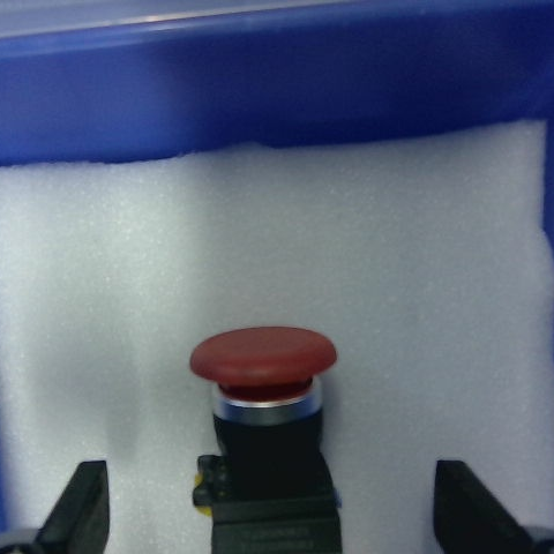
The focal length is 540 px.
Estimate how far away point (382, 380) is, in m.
0.16
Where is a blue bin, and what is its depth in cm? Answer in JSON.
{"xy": [345, 72], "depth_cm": 13.5}
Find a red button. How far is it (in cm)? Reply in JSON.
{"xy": [259, 357], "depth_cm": 13.3}
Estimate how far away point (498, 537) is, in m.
0.11
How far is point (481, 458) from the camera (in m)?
0.16
